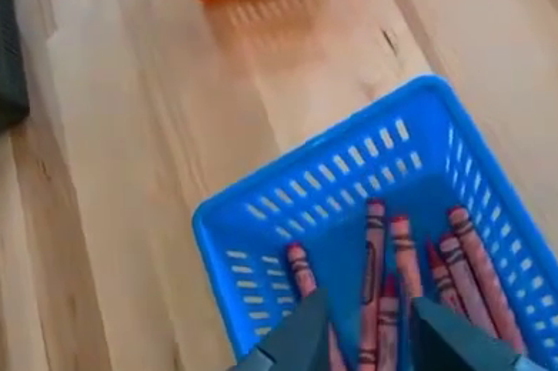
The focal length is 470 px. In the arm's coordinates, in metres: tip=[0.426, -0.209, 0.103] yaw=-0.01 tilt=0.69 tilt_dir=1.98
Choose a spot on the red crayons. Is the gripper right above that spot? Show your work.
Red crayons: at (388, 320)
Going straight down, the gripper lands at: (438, 334)
Offset right in the image ≈ -0.020 m
Offset up in the image ≈ 0.006 m
Image right, in the arm's axes = (cos(yaw), sin(yaw)) = (cos(-0.01), sin(-0.01)) = (1.000, -0.010)
Image up, in the arm's axes = (-sin(yaw), cos(yaw)) = (0.010, 1.000)
Move = offset right × image right + offset up × image up = -0.020 × (1.000, -0.010) + 0.006 × (0.010, 1.000) = (-0.020, 0.006) m
Goal = tip + move = (0.426, -0.209) + (-0.020, 0.006) = (0.406, -0.203) m
Length of the move = √((-0.020)² + 0.006²) = 0.021 m
Lined up (within 0.02 m)? 0.021 ≥ 0.02, so no
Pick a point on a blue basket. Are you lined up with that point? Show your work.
Blue basket: at (298, 191)
Going straight down, the gripper lands at: (438, 334)
Offset right in the image ≈ -0.052 m
Offset up in the image ≈ 0.058 m
Image right, in the arm's axes = (cos(yaw), sin(yaw)) = (cos(-0.01), sin(-0.01)) = (1.000, -0.010)
Image up, in the arm's axes = (-sin(yaw), cos(yaw)) = (0.010, 1.000)
Move = offset right × image right + offset up × image up = -0.052 × (1.000, -0.010) + 0.058 × (0.010, 1.000) = (-0.051, 0.059) m
Goal = tip + move = (0.426, -0.209) + (-0.051, 0.059) = (0.375, -0.150) m
Length of the move = √((-0.051)² + 0.059²) = 0.078 m
Lined up (within 0.02 m)? 0.078 ≥ 0.02, so no
